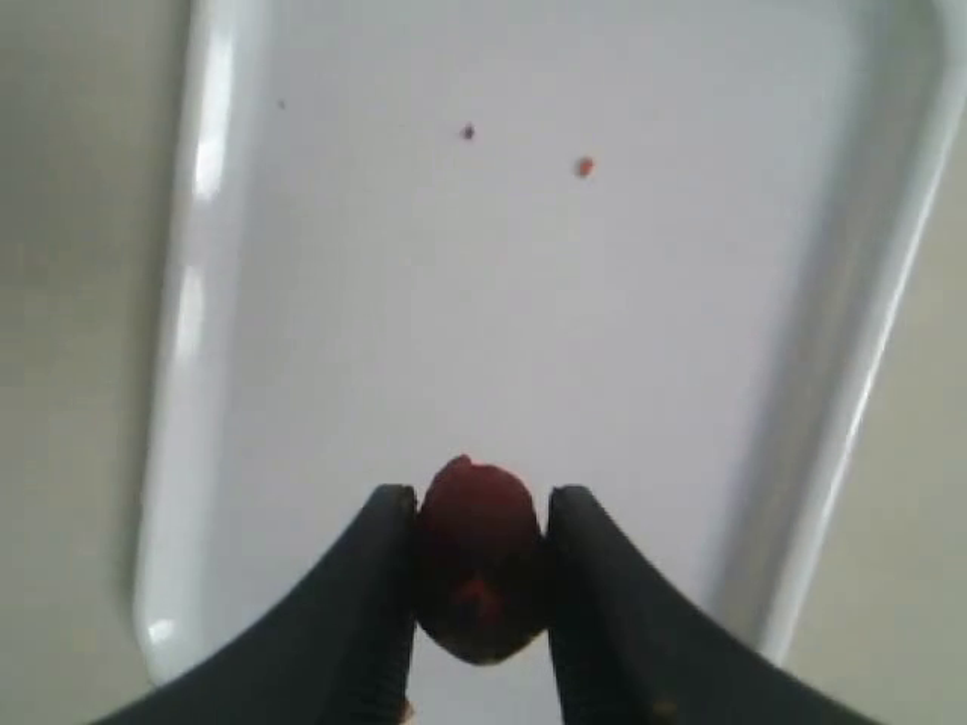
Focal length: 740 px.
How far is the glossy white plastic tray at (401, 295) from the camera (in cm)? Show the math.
Real size ≈ 20.4 cm
Edge pixels: (162, 340), (884, 340)
Size in the image = 884 − 162 = 722 px
Distance = focal length × real size ÷ size in the image = 740 × 20.4 ÷ 722 = 20.9 cm
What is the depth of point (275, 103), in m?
0.22
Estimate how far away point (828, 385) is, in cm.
17.8
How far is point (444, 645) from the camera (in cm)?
11.1
